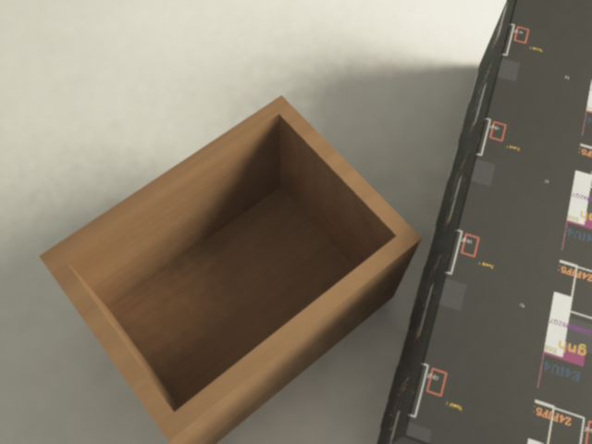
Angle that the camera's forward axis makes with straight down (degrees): 25
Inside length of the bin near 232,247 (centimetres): 10.9
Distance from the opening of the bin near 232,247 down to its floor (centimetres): 6.8
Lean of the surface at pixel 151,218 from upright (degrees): 0
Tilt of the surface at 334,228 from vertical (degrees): 0
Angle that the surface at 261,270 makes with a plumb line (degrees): 90
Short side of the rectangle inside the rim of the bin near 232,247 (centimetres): 7.6
